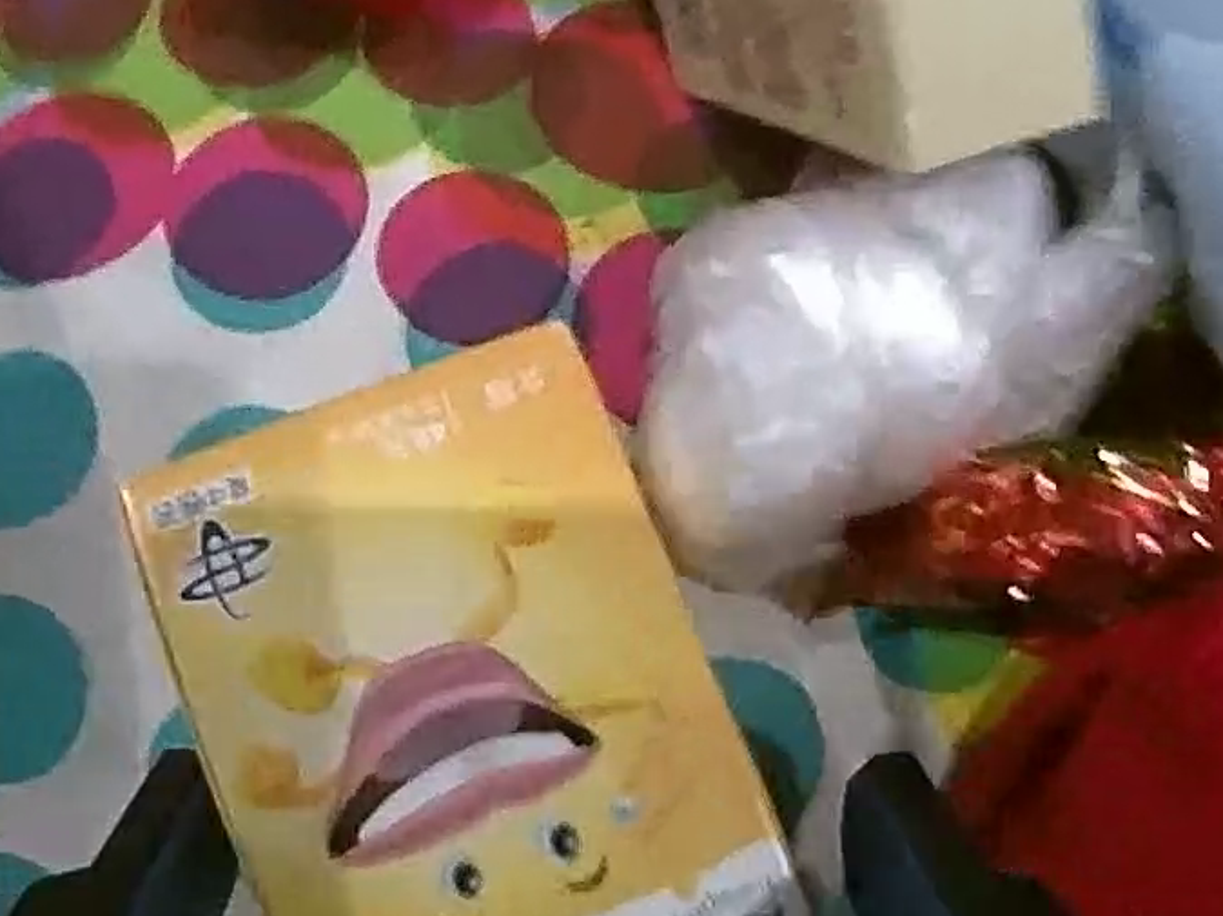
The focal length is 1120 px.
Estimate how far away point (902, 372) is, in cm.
10.8
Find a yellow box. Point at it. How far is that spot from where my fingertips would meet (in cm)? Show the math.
Where the fingertips would meet: at (535, 755), depth ≈ 13.1 cm
Yellow box: at (499, 820), depth ≈ 10.3 cm
Forward = object depth - fingertip depth = 10.3 - 13.1 = -2.8 cm
Right of the fingertips ≈ -0.3 cm
Down from the fingertips ≈ -0.1 cm
Total distance = sqrt(forward^2 + right^2 + down^2) = sqrt((-2.8)^2 + (-0.3)^2 + (-0.1)^2) = 2.8 cm
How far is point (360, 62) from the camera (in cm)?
15.4
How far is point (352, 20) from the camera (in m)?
0.156
